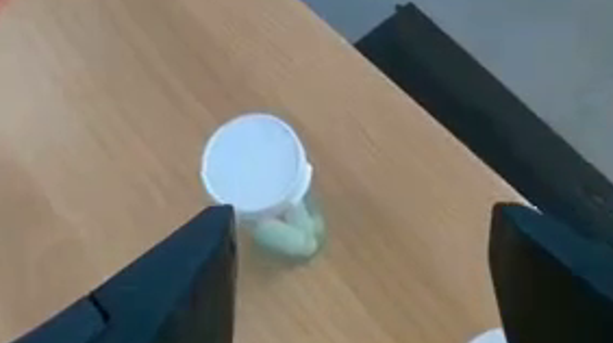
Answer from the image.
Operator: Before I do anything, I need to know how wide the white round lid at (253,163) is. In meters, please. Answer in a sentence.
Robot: That'd be about 0.027 m.
